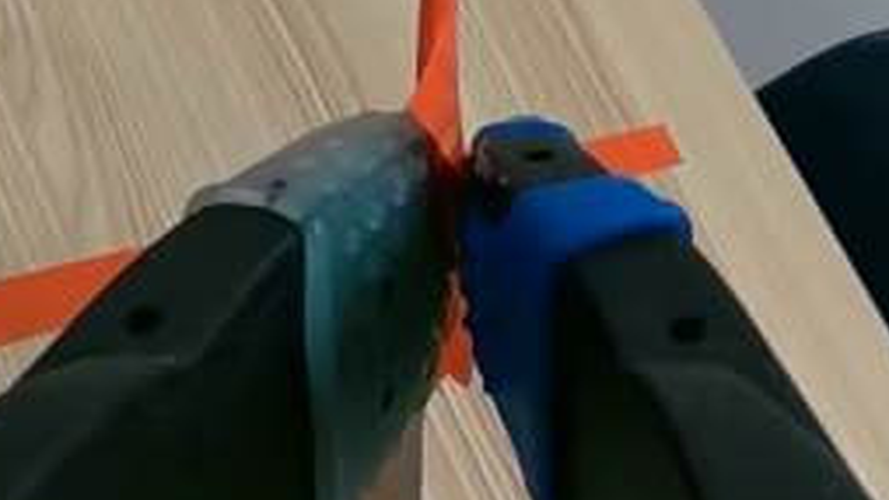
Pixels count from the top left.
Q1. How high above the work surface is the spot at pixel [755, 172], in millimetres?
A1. Approximately 0 millimeters.

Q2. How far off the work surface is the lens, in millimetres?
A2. Approximately 390 millimeters.

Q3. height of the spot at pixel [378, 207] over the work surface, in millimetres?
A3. Approximately 298 millimeters.

